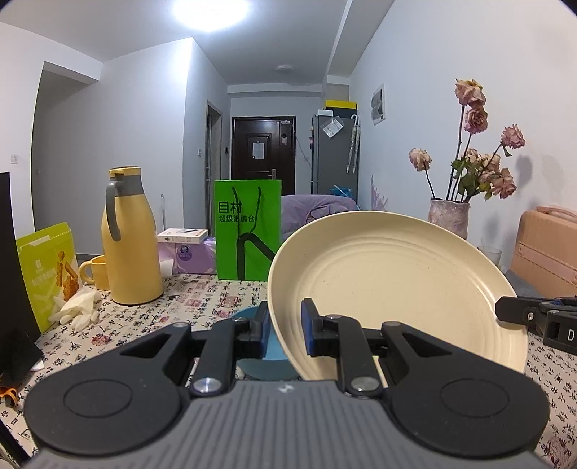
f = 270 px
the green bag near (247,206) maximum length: 27 centimeters
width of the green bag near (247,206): 18 centimeters
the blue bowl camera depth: 31 centimeters
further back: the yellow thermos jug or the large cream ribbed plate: the yellow thermos jug
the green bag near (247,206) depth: 70 centimeters
